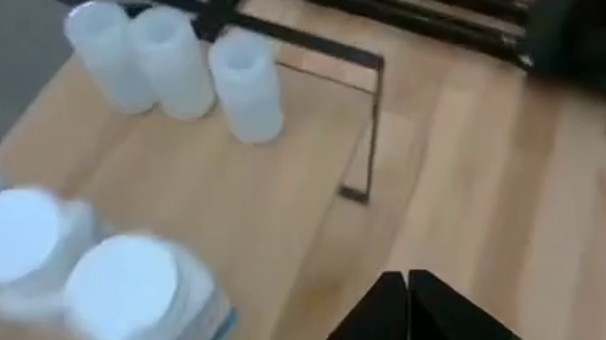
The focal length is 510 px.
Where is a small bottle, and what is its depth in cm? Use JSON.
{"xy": [244, 66], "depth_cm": 26.7}
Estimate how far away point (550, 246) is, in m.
0.443
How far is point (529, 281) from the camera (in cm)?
42.8
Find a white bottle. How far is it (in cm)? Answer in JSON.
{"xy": [162, 36], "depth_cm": 26.9}
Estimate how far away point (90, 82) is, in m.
0.318
